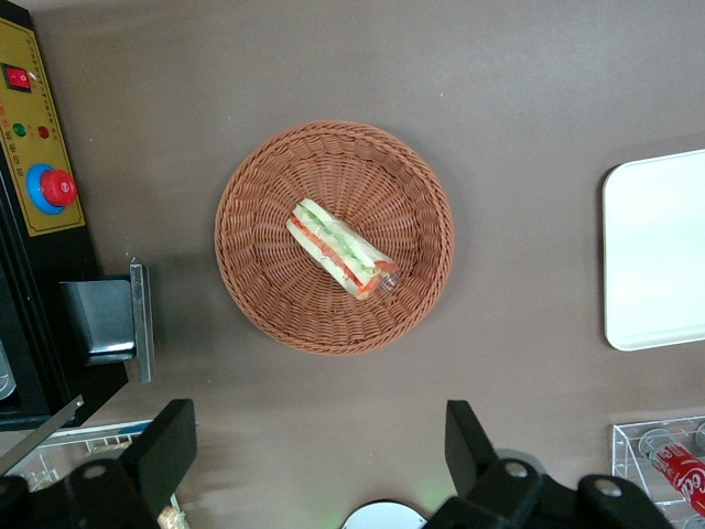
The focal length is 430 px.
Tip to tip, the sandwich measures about 6.5 inches.
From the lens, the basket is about 22.4 inches away.
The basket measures 11.5 inches across.
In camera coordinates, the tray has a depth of 22.6 inches.
